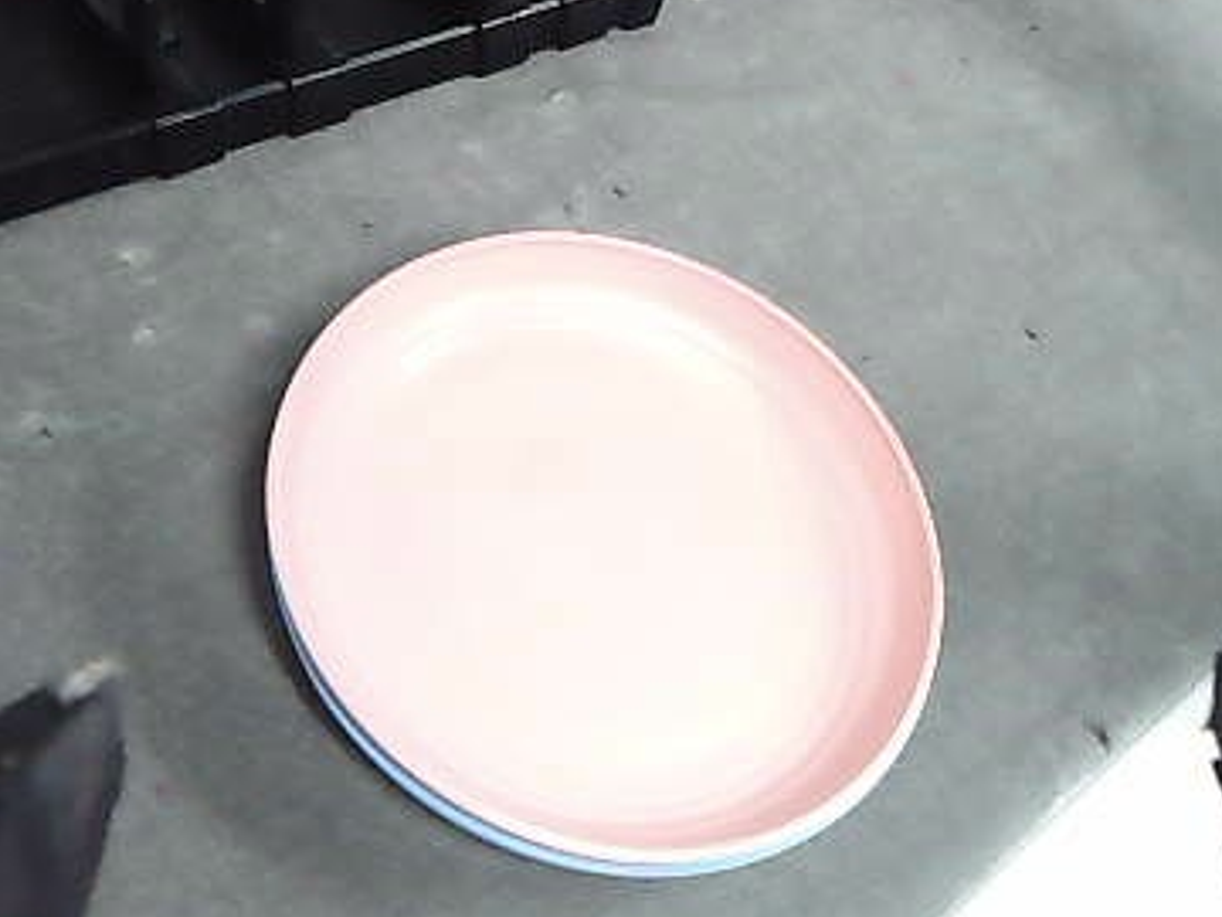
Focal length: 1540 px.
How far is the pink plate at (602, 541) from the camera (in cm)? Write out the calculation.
Physical span ≈ 19.9 cm
Opposite edges: (277, 428), (932, 673)
Span in pixels = √((932 − 277)² + (673 − 428)²) = 699 px
Distance = focal length × physical span ÷ span in pixels = 1540 × 19.9 ÷ 699 = 43.8 cm
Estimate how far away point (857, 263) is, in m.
0.585
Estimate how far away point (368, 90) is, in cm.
54.9
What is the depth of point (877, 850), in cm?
44.2
